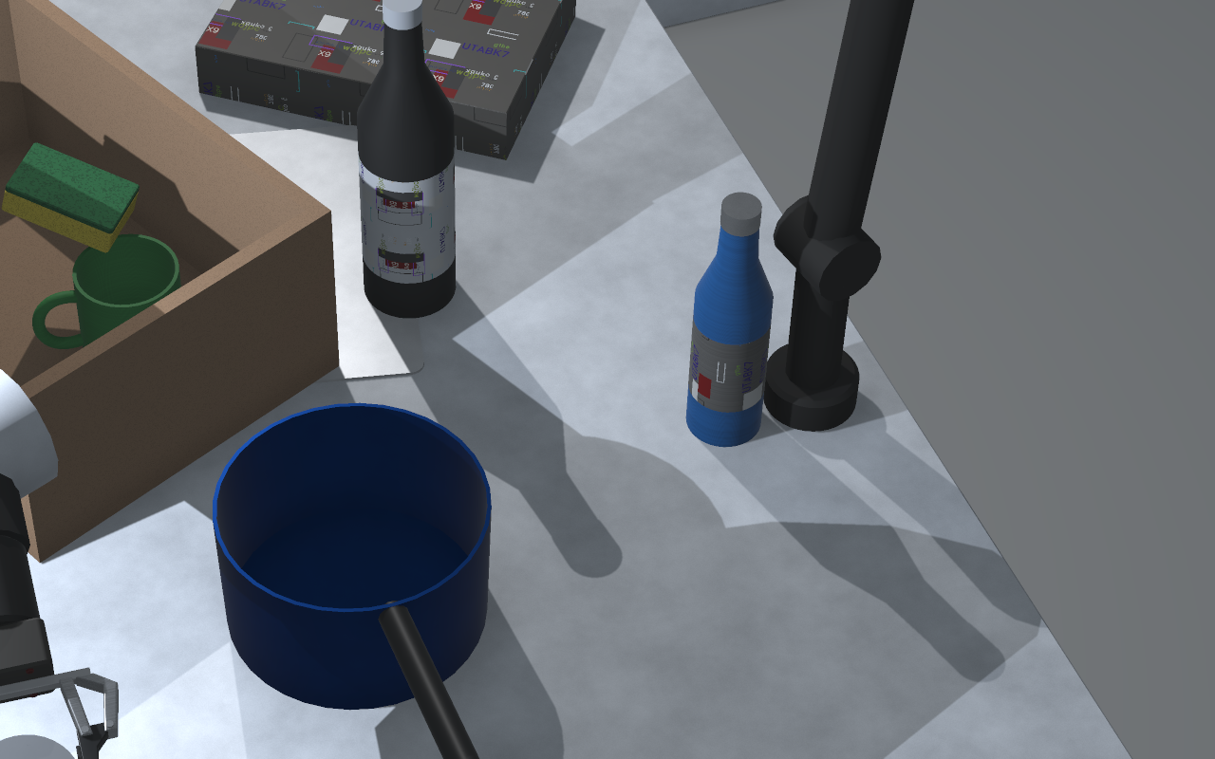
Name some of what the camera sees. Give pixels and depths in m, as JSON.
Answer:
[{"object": "bottle", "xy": [406, 175], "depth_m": 2.276}]

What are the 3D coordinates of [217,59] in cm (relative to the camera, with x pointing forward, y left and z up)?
(254.3, 33.9, 27.9)

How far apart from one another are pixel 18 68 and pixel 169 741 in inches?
26.33

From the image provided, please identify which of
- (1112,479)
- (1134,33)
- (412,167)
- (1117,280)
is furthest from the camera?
(1134,33)

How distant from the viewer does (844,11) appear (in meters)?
4.02

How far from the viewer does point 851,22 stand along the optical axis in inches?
81.31

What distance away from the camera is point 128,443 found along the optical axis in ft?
7.21

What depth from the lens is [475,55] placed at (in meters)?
2.54

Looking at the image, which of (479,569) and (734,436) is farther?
(734,436)

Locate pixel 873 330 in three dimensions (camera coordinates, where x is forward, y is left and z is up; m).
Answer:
(3.590, -0.327, 0.060)

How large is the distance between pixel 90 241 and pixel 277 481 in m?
0.27

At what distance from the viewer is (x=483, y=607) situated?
7.044 feet

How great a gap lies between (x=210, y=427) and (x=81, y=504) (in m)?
0.12

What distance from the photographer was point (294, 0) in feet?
8.48

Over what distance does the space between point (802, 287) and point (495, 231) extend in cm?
34.3

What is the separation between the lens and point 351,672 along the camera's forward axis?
6.824 feet

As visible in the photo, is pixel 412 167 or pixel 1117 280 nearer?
pixel 412 167

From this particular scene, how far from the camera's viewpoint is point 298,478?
7.221ft
